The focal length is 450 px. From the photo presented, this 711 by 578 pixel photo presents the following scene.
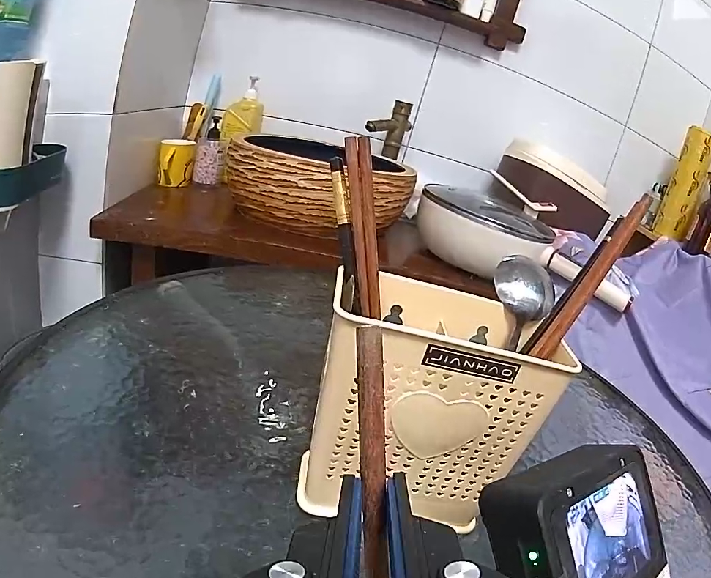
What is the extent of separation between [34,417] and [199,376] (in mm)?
158

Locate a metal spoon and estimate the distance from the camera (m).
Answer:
(523, 291), 0.287 m

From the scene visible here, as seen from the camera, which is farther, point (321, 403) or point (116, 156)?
point (116, 156)

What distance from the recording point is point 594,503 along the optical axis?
0.13 meters

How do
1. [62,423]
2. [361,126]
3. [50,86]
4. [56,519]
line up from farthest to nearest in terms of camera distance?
[361,126]
[50,86]
[62,423]
[56,519]

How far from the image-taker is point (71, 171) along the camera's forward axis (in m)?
0.73

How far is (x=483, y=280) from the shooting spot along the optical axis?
843 mm

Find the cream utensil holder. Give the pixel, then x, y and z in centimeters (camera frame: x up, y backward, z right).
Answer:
(450, 420), at (-7.3, -24.1, 5.4)

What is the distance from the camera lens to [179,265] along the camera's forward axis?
814mm

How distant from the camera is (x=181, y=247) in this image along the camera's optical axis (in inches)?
29.22

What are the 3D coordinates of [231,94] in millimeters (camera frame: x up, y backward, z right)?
(516, -1063, -320)

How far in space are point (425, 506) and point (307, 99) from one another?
1.04 meters

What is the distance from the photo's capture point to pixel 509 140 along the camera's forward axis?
113.9 centimetres

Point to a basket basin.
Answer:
(319, 178)

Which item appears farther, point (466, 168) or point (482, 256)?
point (466, 168)

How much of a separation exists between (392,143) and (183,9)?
60.6 centimetres

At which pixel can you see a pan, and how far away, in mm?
[488,221], 768 mm

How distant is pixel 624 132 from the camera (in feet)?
3.67

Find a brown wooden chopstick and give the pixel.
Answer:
[373, 406]

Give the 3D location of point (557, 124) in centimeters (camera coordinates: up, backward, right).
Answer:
(48.3, -111.7, 55.1)

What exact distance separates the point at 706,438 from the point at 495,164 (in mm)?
863

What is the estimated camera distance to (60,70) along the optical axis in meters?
0.65
